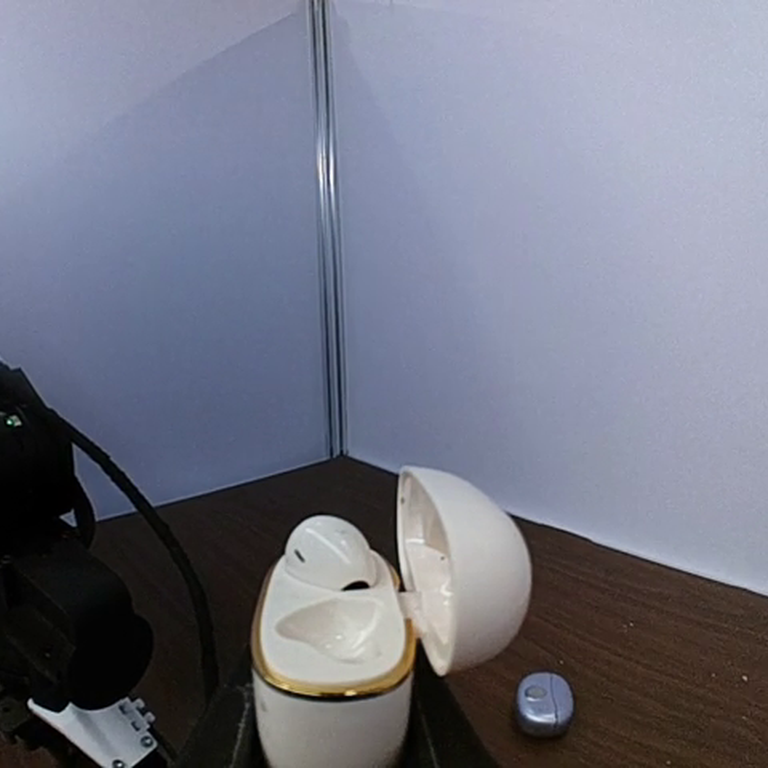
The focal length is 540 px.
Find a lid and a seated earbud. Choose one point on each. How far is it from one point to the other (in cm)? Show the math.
Lid: pixel (464, 560), depth ≈ 7.3 cm
Seated earbud: pixel (330, 556), depth ≈ 8.5 cm
Gap in the image plane ≈ 1.9 cm
Depth gap = 8.5 − 7.3 = 1.2 cm
Total distance = √(gap in the image plane² + depth gap²) = √(1.9² + 1.2²) = 2.2 cm
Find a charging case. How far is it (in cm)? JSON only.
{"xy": [333, 648], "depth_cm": 6.8}
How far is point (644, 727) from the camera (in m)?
0.316
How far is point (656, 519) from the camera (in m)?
0.580
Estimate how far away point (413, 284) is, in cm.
87.7
